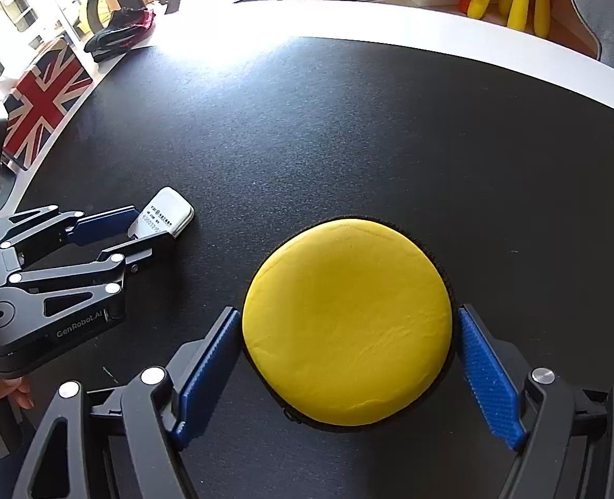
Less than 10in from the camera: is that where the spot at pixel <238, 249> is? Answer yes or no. Yes
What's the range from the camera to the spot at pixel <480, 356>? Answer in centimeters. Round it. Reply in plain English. The spot at pixel <480, 356> sits 8cm from the camera.
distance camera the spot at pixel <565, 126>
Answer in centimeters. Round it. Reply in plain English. The camera is separated from the spot at pixel <565, 126> by 18cm.
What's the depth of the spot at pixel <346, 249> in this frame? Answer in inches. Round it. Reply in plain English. From the lens, the spot at pixel <346, 249> is about 4in away.
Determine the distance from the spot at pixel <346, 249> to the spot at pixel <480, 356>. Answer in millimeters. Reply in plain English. Measured in 3D, the distance from the spot at pixel <346, 249> to the spot at pixel <480, 356> is 55mm.
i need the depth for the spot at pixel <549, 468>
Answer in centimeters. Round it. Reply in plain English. From the viewpoint of this photo, the spot at pixel <549, 468> is 4cm away.
